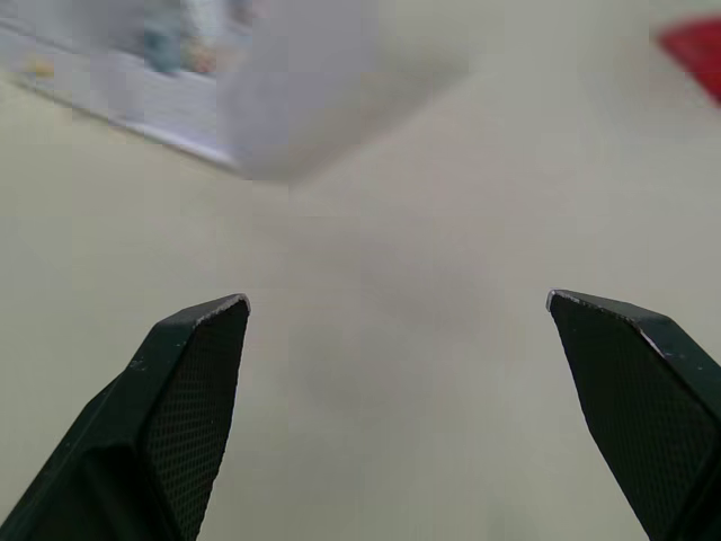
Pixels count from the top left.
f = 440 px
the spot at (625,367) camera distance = 7 centimeters
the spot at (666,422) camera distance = 6 centimeters
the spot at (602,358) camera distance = 8 centimeters
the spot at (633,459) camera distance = 7 centimeters
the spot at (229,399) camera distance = 9 centimeters
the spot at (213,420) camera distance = 8 centimeters
